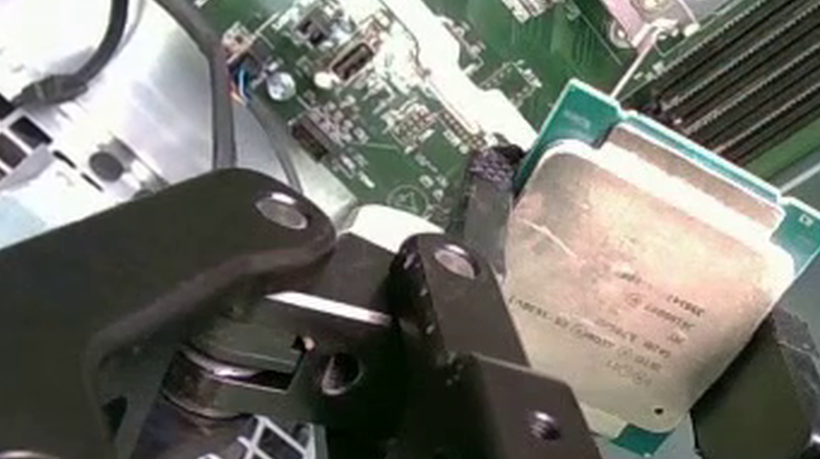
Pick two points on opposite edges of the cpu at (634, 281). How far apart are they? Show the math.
Actual span ≈ 4.2 cm
Edges: (510, 213), (746, 343)
Apparent span = √((746 − 510)² + (343 − 213)²) = 269 px
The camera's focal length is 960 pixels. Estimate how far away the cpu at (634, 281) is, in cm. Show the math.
Depth = focal length × actual span / apparent span = 960 × 4.2 / 269 = 15.0 cm
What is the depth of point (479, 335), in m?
0.107
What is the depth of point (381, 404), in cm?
11.8
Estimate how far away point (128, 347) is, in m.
0.085
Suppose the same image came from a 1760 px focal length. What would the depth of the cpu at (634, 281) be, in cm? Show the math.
Depth = focal length × actual span / apparent span = 1760 × 4.2 / 269 = 27.5 cm
